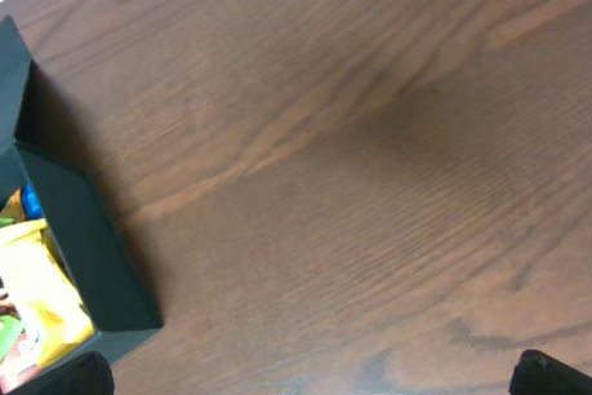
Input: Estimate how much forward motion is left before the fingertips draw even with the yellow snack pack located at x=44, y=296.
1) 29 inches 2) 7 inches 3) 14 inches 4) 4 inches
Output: 2)
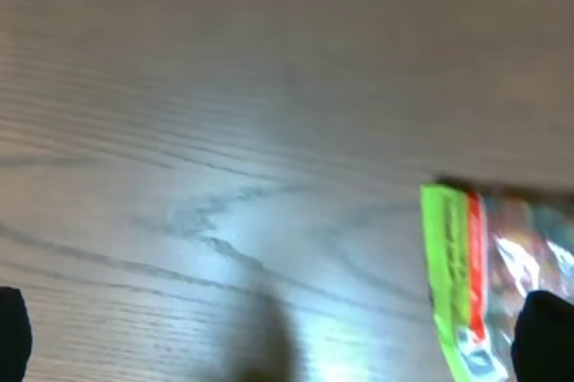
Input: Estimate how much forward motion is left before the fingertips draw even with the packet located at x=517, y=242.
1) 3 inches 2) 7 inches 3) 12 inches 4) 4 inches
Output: 2)
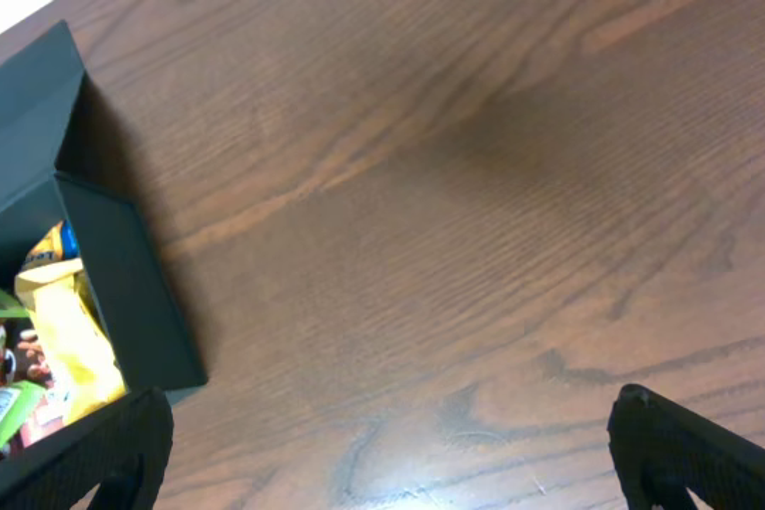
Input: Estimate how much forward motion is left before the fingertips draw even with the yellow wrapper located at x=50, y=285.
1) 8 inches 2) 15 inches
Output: 1)
